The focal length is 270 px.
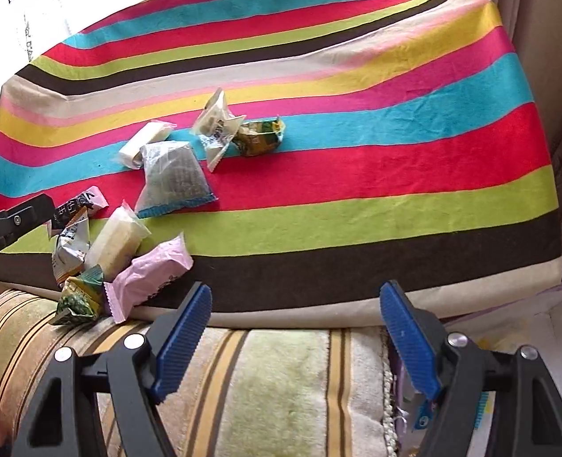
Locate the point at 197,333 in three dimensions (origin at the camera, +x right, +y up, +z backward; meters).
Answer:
(-0.033, -0.042, -0.100)

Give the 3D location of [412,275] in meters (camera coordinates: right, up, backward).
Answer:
(0.095, -0.035, -0.180)

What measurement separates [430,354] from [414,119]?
275mm

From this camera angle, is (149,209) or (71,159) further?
(71,159)

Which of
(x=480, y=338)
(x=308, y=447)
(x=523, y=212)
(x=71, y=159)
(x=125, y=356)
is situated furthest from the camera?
(x=71, y=159)

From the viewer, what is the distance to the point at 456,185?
0.715ft

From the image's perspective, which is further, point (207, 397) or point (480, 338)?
point (480, 338)

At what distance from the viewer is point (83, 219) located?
0.21 m

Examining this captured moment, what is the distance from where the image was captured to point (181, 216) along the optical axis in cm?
23.5

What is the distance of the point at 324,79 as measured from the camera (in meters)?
0.34

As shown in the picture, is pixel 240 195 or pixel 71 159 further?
pixel 71 159

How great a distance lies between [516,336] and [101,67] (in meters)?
0.84

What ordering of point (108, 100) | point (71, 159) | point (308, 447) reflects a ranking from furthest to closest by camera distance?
point (108, 100) → point (71, 159) → point (308, 447)

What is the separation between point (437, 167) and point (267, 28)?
1.365 ft

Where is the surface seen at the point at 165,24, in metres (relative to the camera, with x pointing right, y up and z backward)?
(-0.261, 0.439, -0.433)

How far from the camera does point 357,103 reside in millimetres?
300

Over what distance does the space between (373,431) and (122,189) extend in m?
0.32

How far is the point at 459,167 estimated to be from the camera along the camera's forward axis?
226mm

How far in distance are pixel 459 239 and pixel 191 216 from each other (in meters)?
0.23

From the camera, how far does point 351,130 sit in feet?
0.90

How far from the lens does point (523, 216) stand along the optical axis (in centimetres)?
18.3

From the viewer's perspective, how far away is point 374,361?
159 millimetres

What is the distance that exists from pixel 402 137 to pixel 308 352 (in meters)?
0.23
